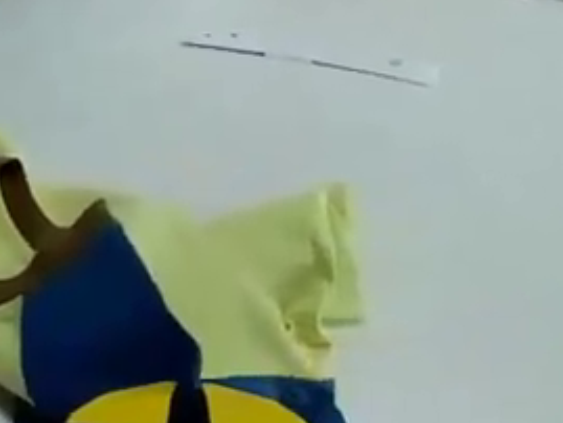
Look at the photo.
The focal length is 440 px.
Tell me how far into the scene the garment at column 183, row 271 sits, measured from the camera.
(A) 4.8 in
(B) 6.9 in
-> B
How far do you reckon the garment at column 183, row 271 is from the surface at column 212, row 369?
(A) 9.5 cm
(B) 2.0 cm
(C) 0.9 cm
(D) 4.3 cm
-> D
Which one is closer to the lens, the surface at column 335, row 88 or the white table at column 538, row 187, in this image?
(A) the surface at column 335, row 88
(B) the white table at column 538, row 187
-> B
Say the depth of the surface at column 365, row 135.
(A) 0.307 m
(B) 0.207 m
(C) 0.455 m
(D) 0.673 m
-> A
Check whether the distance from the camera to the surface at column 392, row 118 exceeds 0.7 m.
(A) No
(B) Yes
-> A
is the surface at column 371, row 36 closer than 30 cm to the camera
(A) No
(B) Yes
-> A
